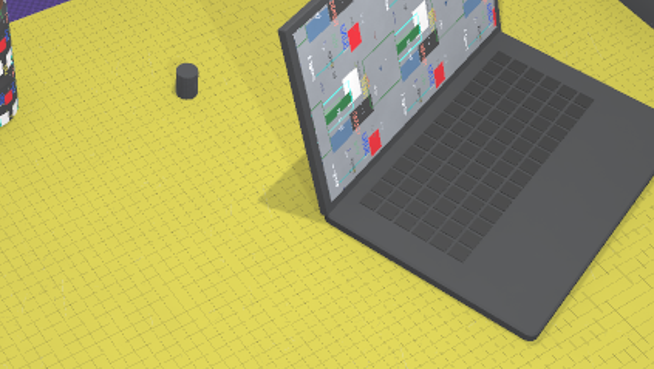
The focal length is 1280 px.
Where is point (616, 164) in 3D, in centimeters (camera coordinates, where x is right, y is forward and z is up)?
(27.8, 124.4, 1.9)

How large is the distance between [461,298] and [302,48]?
0.260 m

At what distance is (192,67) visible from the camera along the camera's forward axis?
1.249m

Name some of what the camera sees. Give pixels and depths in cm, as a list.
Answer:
- cap [186, 81]: 124.1 cm

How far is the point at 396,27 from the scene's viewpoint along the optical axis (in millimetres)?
1184

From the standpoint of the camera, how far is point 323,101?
3.661ft

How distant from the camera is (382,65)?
1.180m

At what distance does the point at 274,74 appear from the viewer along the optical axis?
1296 millimetres

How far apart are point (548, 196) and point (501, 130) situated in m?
0.089

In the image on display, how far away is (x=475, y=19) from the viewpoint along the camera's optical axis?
1.303 m

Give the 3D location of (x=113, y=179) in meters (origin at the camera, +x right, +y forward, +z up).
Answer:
(-0.198, 1.185, 0.004)

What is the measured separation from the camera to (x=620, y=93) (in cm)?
131.0

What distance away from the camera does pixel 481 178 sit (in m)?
1.215
